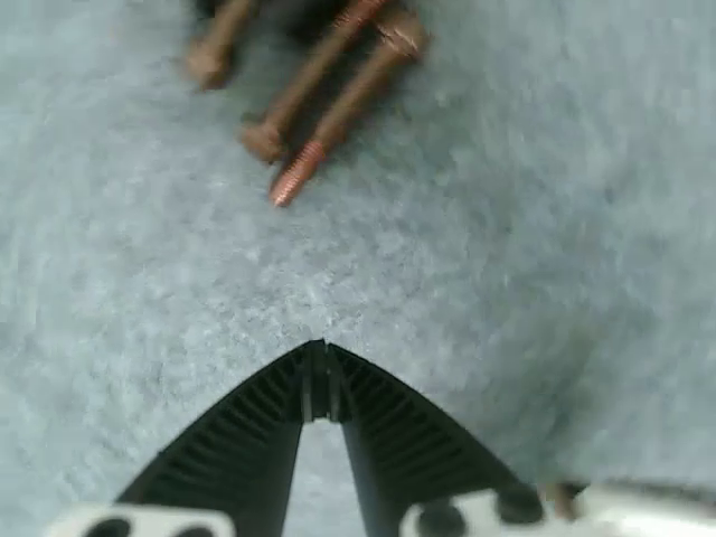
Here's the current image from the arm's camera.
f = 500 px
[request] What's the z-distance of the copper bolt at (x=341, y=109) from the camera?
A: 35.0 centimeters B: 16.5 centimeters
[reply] B
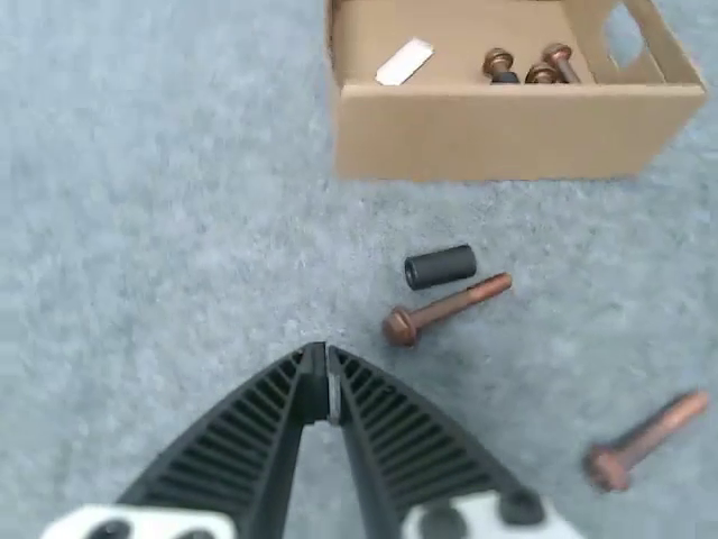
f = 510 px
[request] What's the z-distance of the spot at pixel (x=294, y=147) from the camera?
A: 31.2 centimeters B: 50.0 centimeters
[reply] A
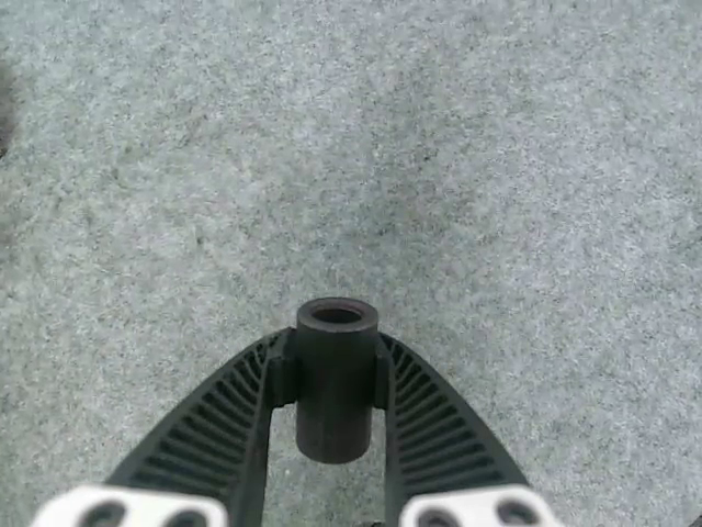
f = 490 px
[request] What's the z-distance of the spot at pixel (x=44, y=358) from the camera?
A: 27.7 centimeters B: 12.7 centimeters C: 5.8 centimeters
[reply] A
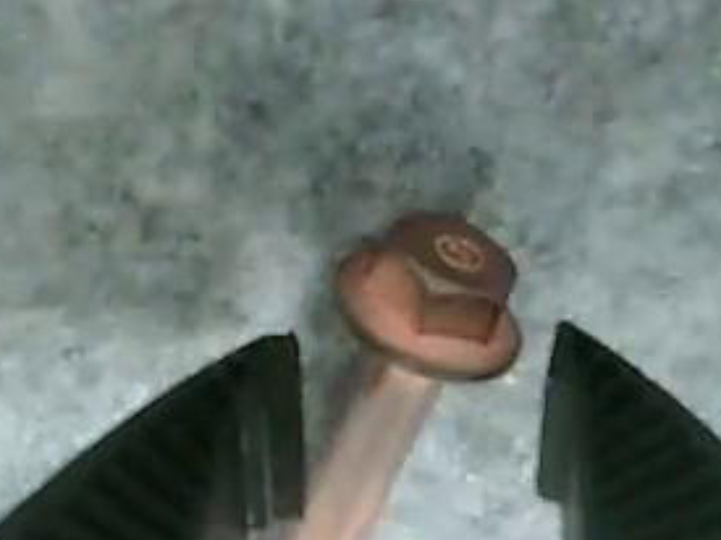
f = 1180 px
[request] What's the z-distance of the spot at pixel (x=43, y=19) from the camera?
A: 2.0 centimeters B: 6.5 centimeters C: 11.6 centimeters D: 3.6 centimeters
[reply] C
